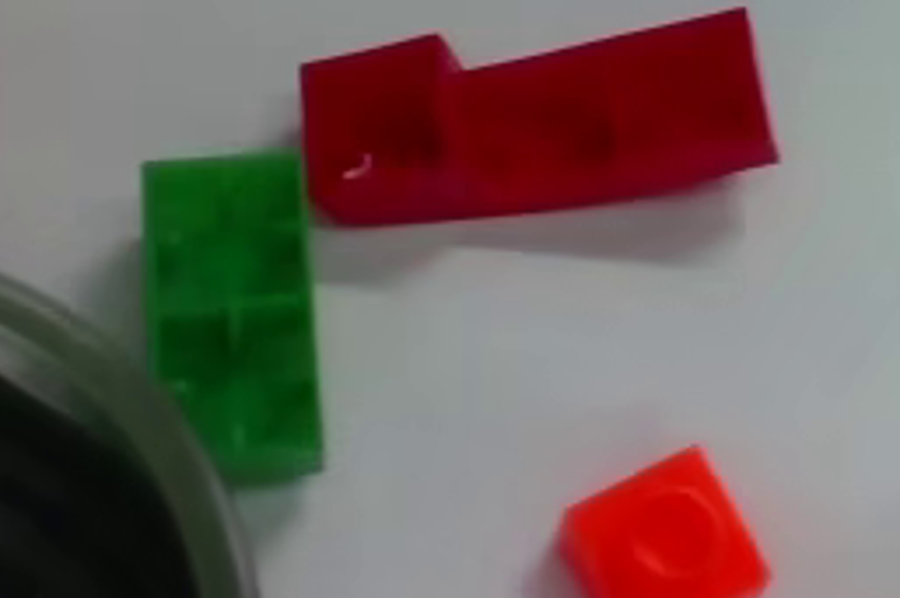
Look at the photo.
How far into the scene is the green block at pixel (222, 218), counting from the camera?
8.4 inches

How broad is the green block at pixel (222, 218)?
0.6 inches

Next: overall length of the green block at pixel (222, 218).
1.3 inches

